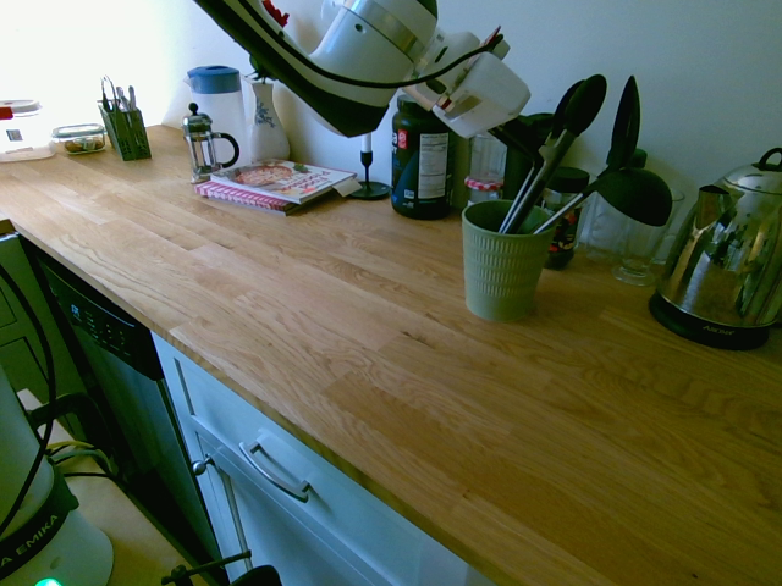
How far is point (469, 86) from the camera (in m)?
0.533
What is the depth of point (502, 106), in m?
0.536
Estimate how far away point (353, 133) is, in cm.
52.8
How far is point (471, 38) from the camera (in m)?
0.530
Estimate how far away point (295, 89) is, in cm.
47.9
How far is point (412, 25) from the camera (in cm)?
48.0
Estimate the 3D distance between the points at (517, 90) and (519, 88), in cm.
0.4
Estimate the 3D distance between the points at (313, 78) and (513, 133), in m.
0.279
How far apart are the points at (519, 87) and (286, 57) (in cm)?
25.6
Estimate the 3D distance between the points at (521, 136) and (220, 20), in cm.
38.6
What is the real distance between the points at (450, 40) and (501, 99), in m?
0.100
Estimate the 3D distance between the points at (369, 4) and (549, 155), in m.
0.310
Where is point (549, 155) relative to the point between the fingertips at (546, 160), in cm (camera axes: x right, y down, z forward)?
0.0, -0.4, -0.9
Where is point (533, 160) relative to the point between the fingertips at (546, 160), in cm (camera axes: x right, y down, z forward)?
-1.9, 0.0, 0.0
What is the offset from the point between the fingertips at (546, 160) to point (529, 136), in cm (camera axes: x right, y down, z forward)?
-3.1, -2.5, -2.6
